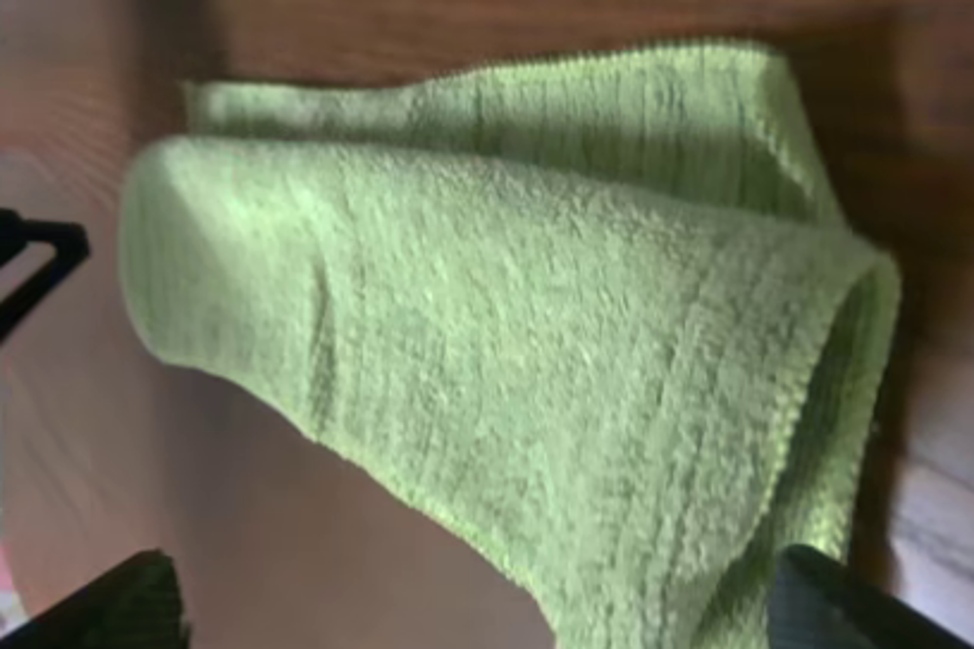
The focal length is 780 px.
lateral and vertical end effector move to the cloth near column 519, row 328: right: 1.1 centimeters, up: 0.4 centimeters
gripper advance to level with the cloth near column 519, row 328: 7.3 centimeters
